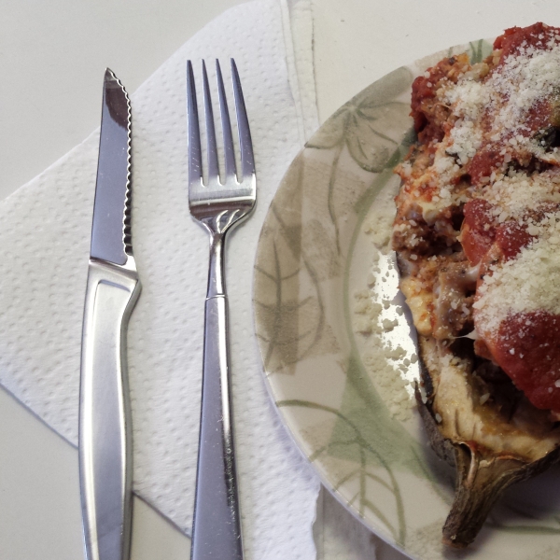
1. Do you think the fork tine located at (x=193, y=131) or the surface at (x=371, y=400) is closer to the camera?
The surface at (x=371, y=400)
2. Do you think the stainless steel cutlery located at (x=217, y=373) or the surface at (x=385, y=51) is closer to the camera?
The stainless steel cutlery located at (x=217, y=373)
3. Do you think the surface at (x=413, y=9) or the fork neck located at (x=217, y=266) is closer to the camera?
The fork neck located at (x=217, y=266)
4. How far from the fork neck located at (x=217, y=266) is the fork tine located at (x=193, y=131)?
57 mm
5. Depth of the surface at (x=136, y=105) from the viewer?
350 mm
